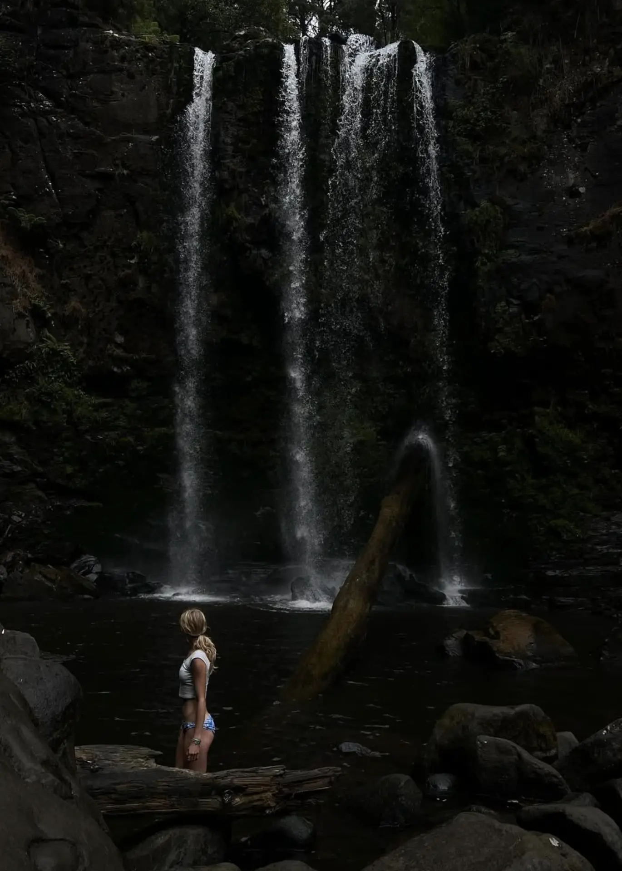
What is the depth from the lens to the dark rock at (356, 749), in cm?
739.8
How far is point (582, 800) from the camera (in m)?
6.141
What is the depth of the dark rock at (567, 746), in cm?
737.5
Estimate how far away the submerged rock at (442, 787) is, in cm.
665.2
